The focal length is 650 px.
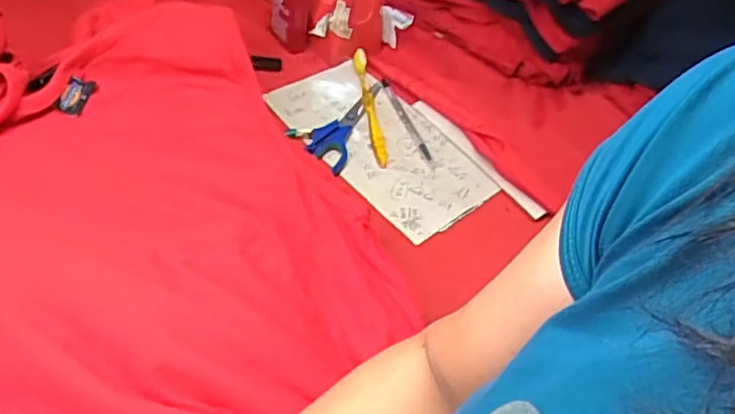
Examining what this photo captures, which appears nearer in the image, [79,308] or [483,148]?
[79,308]

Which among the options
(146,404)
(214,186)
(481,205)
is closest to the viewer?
(146,404)

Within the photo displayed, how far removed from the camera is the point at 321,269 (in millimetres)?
536

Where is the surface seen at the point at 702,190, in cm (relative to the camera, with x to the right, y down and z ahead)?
(11.8, -0.6, 23.0)

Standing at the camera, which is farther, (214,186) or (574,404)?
(214,186)

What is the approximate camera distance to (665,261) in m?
0.23

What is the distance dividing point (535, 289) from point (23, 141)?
47.1 centimetres

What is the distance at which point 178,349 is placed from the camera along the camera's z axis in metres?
0.45

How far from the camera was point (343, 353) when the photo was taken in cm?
49.8

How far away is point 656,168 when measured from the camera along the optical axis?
9.81 inches

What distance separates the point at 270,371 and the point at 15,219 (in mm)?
238

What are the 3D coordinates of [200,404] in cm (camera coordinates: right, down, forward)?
(-11.2, 13.3, 43.9)

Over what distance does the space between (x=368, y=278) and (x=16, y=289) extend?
10.41 inches

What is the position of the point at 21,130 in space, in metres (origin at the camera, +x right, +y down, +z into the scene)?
(-0.309, -0.068, 0.582)

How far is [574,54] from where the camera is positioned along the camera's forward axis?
822 mm

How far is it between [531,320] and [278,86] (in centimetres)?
53.3

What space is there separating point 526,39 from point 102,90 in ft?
1.71

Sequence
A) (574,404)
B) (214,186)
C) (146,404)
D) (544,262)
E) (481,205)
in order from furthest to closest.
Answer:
(481,205), (214,186), (146,404), (544,262), (574,404)

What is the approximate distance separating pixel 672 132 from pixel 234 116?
0.45 metres

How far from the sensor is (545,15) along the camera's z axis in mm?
790

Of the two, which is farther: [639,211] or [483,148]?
[483,148]

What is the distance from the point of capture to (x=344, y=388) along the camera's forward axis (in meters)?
0.40

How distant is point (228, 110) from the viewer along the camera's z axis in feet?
2.06
